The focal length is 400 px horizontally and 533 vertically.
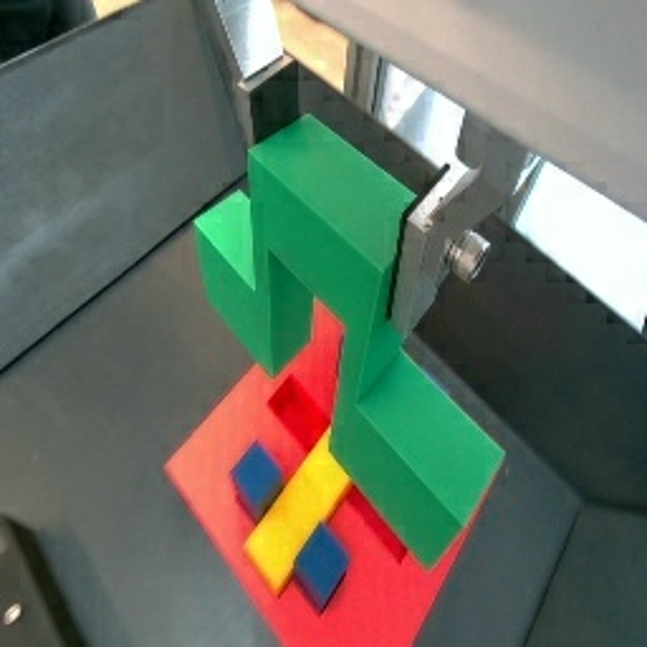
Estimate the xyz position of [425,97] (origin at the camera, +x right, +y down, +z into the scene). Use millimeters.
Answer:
(178, -276, 639)

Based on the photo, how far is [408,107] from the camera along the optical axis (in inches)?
25.50

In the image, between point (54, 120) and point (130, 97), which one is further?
point (130, 97)

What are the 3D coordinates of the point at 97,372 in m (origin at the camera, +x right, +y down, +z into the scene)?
(-0.253, 0.043, 0.453)

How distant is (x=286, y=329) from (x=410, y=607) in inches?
9.03

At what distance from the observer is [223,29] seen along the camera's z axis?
12.9 centimetres

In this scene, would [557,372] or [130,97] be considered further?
[130,97]

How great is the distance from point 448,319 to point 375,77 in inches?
15.36

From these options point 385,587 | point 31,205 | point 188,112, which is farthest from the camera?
point 188,112

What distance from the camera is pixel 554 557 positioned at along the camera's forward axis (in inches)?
15.50

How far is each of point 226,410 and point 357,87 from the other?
54.4 centimetres

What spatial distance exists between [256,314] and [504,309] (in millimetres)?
309

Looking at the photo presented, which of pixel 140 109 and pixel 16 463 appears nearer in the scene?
pixel 16 463

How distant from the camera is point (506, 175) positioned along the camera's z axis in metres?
0.093

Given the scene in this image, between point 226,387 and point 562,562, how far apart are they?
37.2cm

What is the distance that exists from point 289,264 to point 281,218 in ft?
0.047

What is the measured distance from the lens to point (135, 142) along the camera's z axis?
0.512 meters

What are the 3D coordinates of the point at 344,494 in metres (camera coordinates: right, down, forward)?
(0.026, 0.116, 0.355)

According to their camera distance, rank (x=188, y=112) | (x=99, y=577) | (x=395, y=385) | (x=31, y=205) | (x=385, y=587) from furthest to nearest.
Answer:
(x=188, y=112)
(x=31, y=205)
(x=99, y=577)
(x=385, y=587)
(x=395, y=385)

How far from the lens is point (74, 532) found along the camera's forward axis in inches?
15.04

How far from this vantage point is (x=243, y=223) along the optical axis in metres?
0.208

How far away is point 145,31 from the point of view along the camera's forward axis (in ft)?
1.690

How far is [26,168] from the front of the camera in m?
0.451
